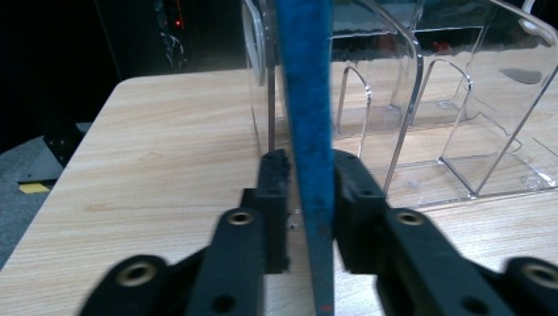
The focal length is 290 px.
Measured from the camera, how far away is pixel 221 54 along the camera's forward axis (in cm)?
179.9

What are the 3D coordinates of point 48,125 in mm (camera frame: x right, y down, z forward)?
(-878, -125, 1073)

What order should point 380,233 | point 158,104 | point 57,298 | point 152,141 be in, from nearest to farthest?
1. point 380,233
2. point 57,298
3. point 152,141
4. point 158,104

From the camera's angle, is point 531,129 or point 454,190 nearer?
point 454,190

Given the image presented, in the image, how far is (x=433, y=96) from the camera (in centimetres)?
34.6

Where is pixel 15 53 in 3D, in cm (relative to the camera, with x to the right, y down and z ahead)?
(-84.6, -33.7, 90.8)

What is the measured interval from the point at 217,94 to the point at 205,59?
167.5cm

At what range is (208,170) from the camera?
256mm

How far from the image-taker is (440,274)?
0.052 meters

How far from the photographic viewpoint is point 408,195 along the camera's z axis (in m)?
0.229

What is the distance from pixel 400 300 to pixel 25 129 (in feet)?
4.680

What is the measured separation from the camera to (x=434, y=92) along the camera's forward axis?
13.92 inches

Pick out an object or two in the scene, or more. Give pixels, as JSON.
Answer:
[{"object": "blue book", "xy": [303, 79]}, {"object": "clear rack", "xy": [448, 132]}]

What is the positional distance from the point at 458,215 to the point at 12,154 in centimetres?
172.5

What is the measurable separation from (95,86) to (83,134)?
241 millimetres

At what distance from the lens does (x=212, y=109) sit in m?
0.331

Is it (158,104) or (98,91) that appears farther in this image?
(98,91)

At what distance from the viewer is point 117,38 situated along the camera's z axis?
1.112m
